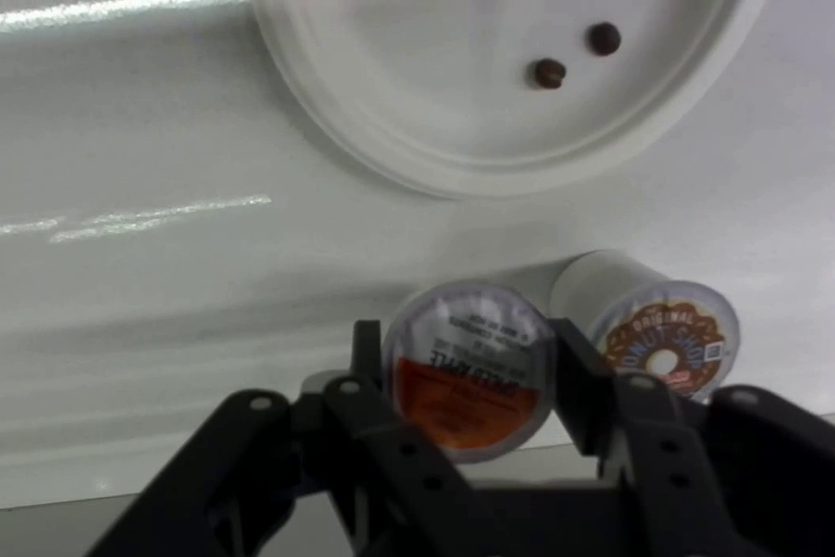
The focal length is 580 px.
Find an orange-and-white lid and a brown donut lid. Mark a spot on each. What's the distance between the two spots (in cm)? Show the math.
Orange-and-white lid: at (472, 402), depth ≈ 16.3 cm
Brown donut lid: at (662, 339), depth ≈ 17.2 cm
Gap across the image ≈ 6.1 cm
Depth gap = 17.2 - 16.3 = 0.9 cm
Total distance = √(gap across the image² + depth gap²) = √(6.1² + 0.9²) = 6.2 cm
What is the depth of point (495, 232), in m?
0.207
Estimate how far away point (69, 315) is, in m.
0.213
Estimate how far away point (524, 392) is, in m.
0.161
